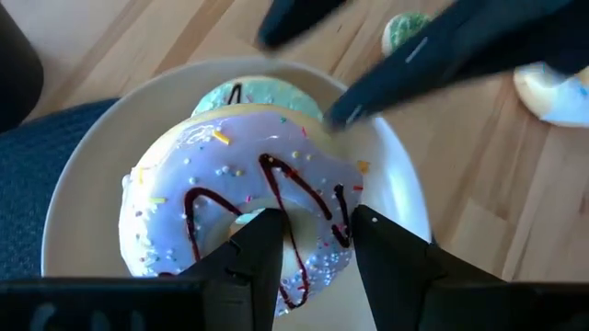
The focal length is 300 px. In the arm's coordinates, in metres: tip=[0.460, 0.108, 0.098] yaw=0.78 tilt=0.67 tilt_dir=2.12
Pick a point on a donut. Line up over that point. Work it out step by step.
Donut: pixel (238, 192)
Going straight down, the gripper lands at: (324, 220)
Gap right in the picture ≈ -0.031 m
Gap up in the picture ≈ 0.005 m
Picture right, in the arm's axes = (cos(yaw), sin(yaw)) = (cos(0.78), sin(0.78)) = (0.711, 0.703)
Picture up, in the arm's axes = (-sin(yaw), cos(yaw)) = (-0.703, 0.711)
Move = gap right × picture right + gap up × picture up = -0.031 × (0.711, 0.703) + 0.005 × (-0.703, 0.711) = (-0.026, -0.018) m
New position = tip + move = (0.460, 0.108) + (-0.026, -0.018) = (0.434, 0.090) m
Length of the move = √((-0.026)² + (-0.018)²) = 0.032 m
Already lined up (within 0.02 m)? 0.032 ≥ 0.02, so no
